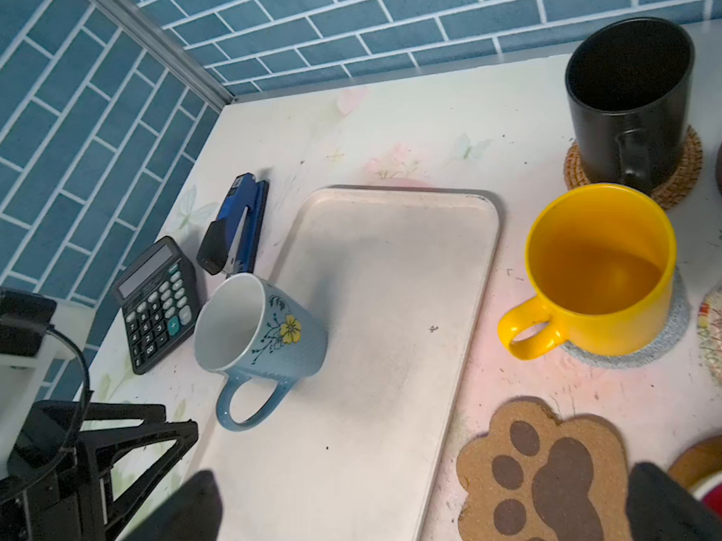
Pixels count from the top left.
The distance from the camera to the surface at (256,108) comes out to 73.2 cm.
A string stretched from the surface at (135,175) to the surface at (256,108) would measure 23.3 cm.
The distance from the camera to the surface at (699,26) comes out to 36.0 cm.
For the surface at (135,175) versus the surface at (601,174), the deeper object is the surface at (135,175).
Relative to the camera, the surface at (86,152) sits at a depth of 70.4 cm.
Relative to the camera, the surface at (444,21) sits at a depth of 49.0 cm.
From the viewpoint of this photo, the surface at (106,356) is 67.4 cm away.
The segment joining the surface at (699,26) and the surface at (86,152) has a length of 83.3 cm.
